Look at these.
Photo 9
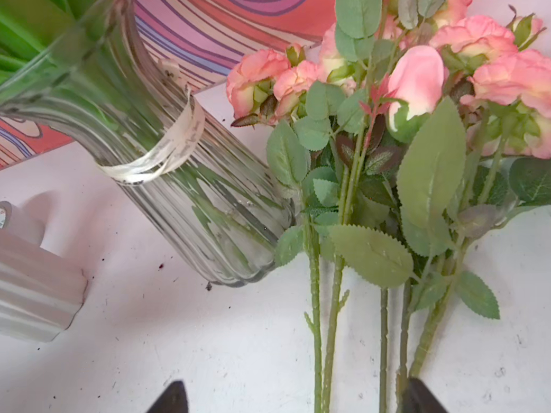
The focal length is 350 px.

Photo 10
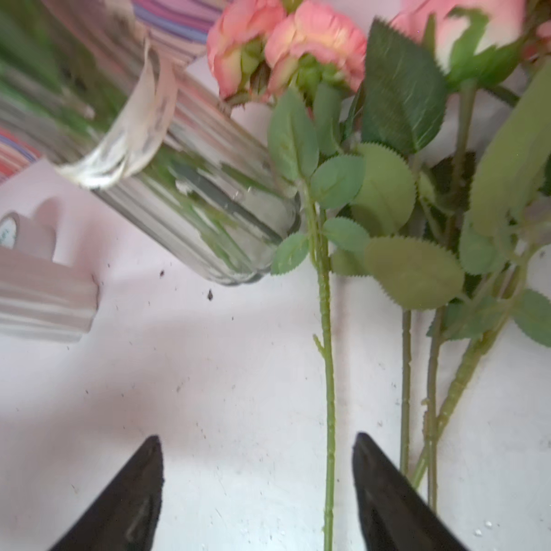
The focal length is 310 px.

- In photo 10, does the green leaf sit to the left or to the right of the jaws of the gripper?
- right
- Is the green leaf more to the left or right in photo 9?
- right
